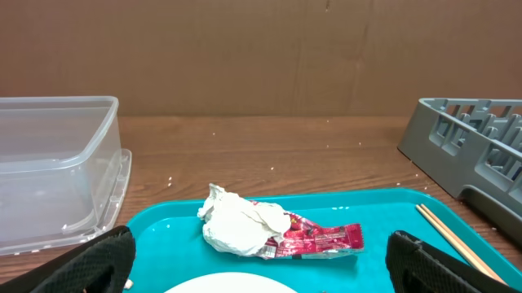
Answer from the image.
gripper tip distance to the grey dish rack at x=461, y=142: 0.443 m
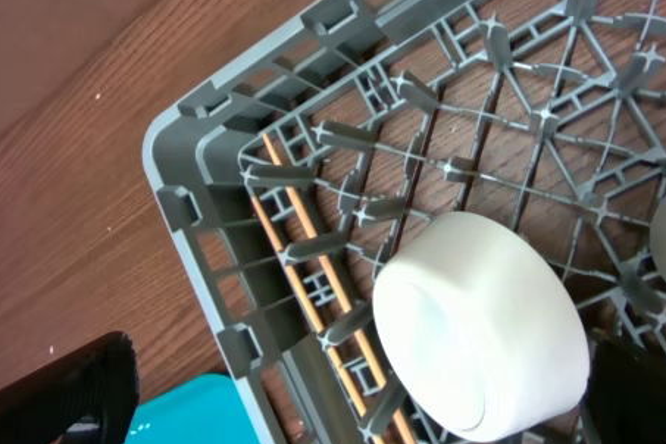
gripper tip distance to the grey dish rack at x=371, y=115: 0.264 m
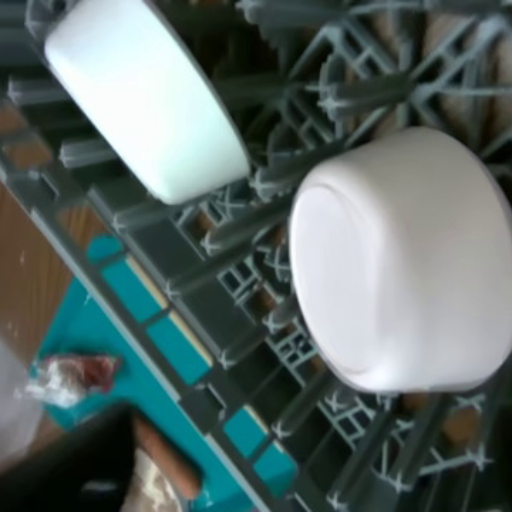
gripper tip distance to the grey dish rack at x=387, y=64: 0.197 m
